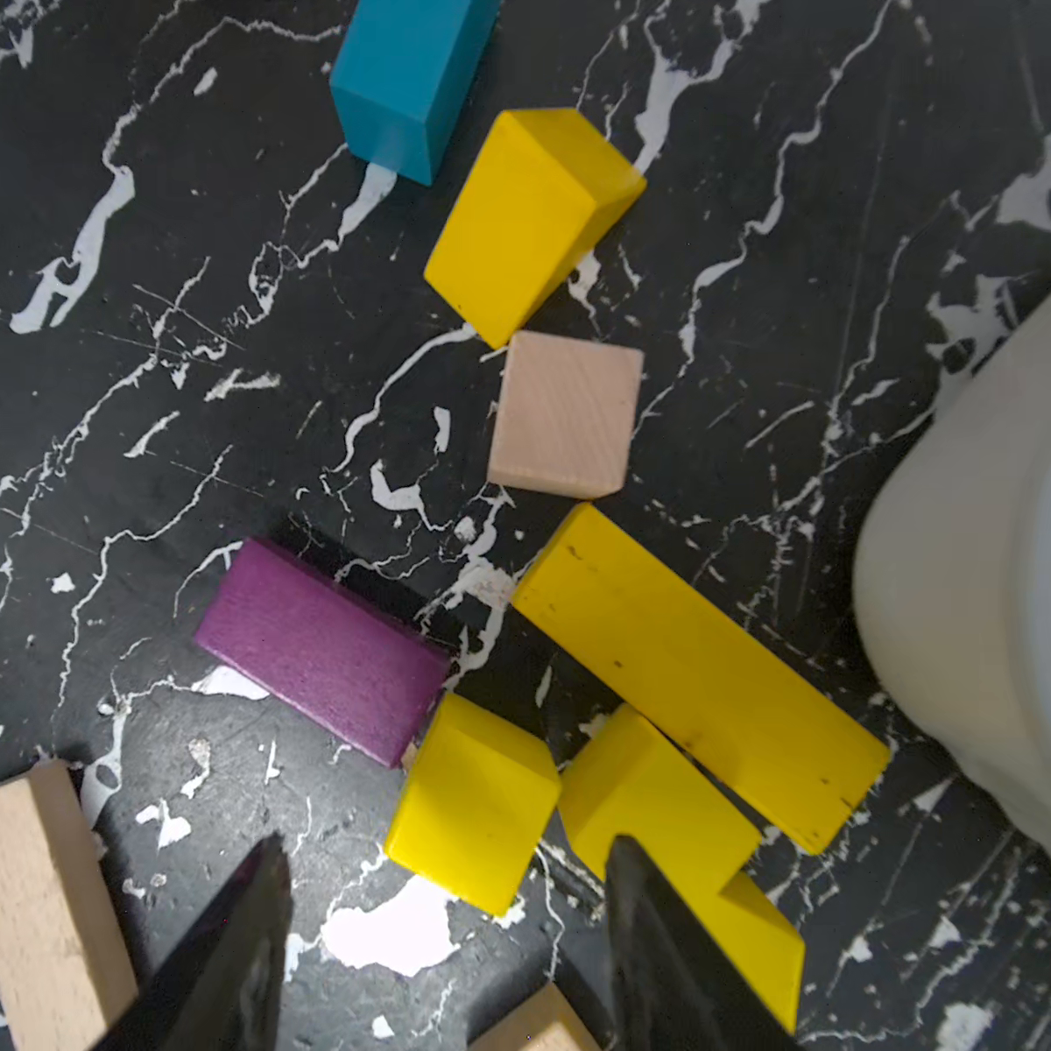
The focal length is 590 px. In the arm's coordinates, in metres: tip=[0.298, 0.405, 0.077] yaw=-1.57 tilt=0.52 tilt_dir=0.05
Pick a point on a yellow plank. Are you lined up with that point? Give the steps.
Yellow plank: at (483, 786)
Going straight down, the gripper lands at: (457, 794)
Offset right in the image ≈ 0.005 m
Offset up in the image ≈ 0.002 m
Image right, in the arm's axes = (cos(yaw), sin(yaw)) = (cos(-1.57), sin(-1.57)) = (0.001, -1.000)
Image up, in the arm's axes = (-sin(yaw), cos(yaw)) = (1.000, 0.001)
Move = offset right × image right + offset up × image up = 0.005 × (0.001, -1.000) + 0.002 × (1.000, 0.001) = (0.002, -0.005) m
New position = tip + move = (0.298, 0.405) + (0.002, -0.005) = (0.300, 0.400) m
Length of the move = √(0.002² + (-0.005)²) = 0.005 m
Lined up (within 0.02 m)? 0.005 < 0.02, so yes
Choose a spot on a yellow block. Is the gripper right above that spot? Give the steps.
Yellow block: at (553, 184)
Going straight down, the gripper lands at: (457, 794)
Offset right in the image ≈ 0.020 m
Offset up in the image ≈ 0.124 m
Image right, in the arm's axes = (cos(yaw), sin(yaw)) = (cos(-1.57), sin(-1.57)) = (0.001, -1.000)
Image up, in the arm's axes = (-sin(yaw), cos(yaw)) = (1.000, 0.001)
Move = offset right × image right + offset up × image up = 0.020 × (0.001, -1.000) + 0.124 × (1.000, 0.001) = (0.124, -0.020) m
New position = tip + move = (0.298, 0.405) + (0.124, -0.020) = (0.422, 0.385) m
Length of the move = √(0.124² + (-0.020)²) = 0.126 m
Lined up (within 0.02 m)? 0.126 ≥ 0.02, so no
